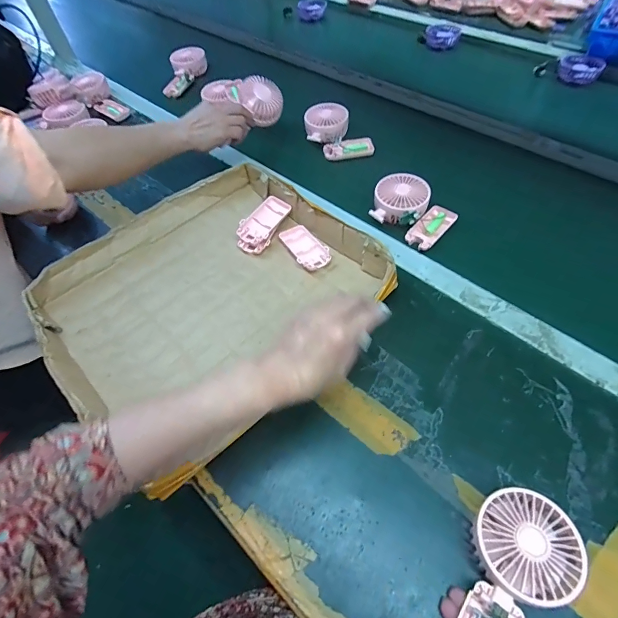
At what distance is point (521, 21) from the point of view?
108.0 centimetres

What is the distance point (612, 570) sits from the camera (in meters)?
0.35

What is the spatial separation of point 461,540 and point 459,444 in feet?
0.31

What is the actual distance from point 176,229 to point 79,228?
0.19 metres

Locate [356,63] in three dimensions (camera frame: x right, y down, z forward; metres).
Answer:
(0.147, -0.765, 1.179)

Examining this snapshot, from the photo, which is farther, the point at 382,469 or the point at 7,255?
the point at 7,255

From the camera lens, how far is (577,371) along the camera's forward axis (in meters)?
0.46

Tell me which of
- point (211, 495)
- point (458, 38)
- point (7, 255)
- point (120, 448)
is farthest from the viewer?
point (458, 38)

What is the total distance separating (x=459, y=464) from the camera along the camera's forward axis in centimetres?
40.9

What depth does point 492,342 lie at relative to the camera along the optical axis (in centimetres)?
49.3

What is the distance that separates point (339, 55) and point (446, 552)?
4.344 ft

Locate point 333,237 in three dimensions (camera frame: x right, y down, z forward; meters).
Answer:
(0.039, -0.111, 0.588)

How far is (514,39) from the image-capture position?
1.02m

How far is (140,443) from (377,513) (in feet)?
0.81

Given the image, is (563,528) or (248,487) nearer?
(563,528)

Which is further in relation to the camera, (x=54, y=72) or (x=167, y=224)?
(x=54, y=72)

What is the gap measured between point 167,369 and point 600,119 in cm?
109.0

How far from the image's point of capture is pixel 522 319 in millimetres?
504

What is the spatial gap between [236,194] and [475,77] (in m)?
0.81

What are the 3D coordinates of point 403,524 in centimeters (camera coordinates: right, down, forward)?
(9.5, 21.8, 38.2)

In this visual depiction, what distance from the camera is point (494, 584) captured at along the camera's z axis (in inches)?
12.91

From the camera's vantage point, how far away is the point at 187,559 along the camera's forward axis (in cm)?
52.0

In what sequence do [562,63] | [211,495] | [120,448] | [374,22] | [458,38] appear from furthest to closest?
[374,22] > [458,38] > [562,63] > [211,495] > [120,448]
